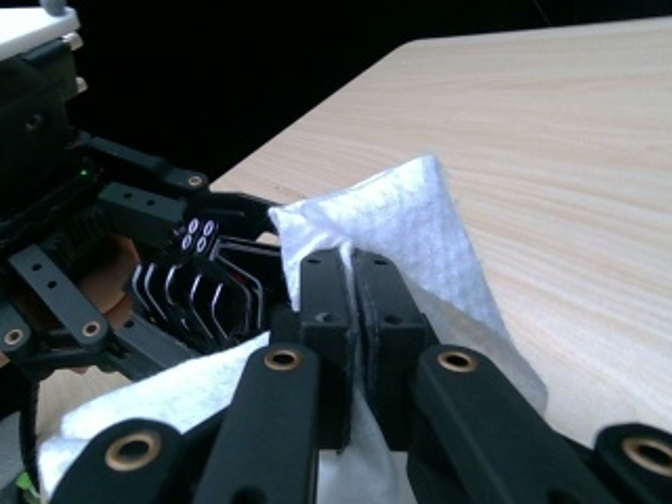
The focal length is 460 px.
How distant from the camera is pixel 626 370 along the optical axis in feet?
0.662

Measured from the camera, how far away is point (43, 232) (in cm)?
15.2

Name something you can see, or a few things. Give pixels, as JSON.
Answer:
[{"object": "wipe", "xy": [400, 211]}]

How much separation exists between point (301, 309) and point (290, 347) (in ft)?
0.033

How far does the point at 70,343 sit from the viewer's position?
0.444 feet

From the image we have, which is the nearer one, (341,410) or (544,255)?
(341,410)

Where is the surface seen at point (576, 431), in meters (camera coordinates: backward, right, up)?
(-0.191, 0.096, -0.072)

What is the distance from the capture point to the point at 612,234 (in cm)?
25.9

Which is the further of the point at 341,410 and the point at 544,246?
the point at 544,246

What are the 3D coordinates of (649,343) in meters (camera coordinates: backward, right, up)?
(-0.207, 0.134, -0.039)

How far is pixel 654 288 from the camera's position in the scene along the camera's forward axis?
8.88 inches

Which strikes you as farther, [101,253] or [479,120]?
[479,120]

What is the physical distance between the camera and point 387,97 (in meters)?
0.523

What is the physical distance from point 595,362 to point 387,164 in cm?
24.6

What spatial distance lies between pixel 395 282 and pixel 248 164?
1.572 ft

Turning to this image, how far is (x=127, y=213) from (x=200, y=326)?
0.191 feet

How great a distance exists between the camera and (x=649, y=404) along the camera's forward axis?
189 mm

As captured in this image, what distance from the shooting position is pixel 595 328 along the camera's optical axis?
0.221m
